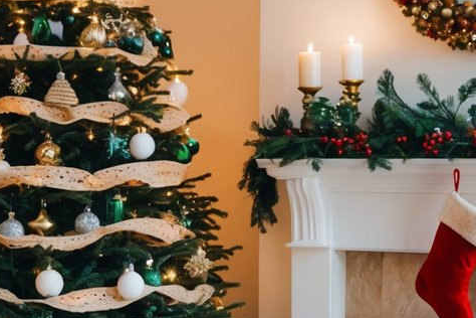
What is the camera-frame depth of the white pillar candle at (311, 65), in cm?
436.7
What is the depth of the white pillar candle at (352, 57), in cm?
430.3
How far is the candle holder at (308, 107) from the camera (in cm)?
435.9
